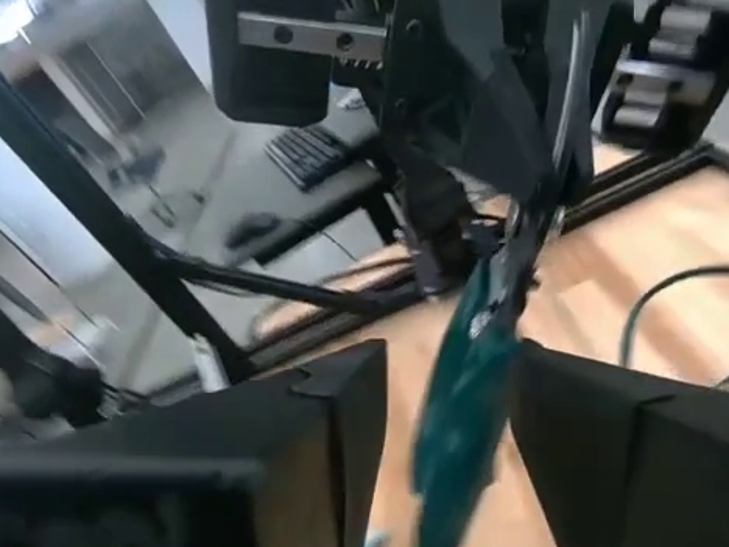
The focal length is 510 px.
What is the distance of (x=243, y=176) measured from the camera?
4.352 ft

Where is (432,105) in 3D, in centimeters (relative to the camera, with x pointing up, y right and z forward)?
(5.2, 2.1, 15.5)

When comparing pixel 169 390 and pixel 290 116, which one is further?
pixel 169 390

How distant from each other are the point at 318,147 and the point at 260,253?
30.8 cm

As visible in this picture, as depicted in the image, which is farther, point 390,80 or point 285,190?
point 285,190

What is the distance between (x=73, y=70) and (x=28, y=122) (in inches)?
173.37

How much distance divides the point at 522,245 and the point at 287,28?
0.101 metres

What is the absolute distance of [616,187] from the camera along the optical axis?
27.07 inches

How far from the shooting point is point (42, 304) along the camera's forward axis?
3781mm

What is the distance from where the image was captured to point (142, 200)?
4110 mm

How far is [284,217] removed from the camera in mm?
1001

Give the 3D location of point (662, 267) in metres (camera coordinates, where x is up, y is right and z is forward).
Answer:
(0.007, 0.345, 0.562)

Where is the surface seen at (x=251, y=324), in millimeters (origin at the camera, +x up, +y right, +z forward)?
(-85, -186, 858)

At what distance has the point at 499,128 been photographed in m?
0.126

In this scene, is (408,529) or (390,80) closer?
(390,80)

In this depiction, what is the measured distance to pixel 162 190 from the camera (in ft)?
14.574

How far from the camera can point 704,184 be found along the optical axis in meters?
0.633

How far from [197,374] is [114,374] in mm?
2276

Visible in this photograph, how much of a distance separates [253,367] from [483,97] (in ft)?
2.271

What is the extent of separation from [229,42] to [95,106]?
4.902m

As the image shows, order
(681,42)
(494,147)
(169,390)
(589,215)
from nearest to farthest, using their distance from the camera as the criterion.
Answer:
(494,147)
(681,42)
(589,215)
(169,390)

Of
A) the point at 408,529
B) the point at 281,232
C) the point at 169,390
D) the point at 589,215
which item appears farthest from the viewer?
the point at 281,232

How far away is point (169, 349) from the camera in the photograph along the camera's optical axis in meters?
2.720
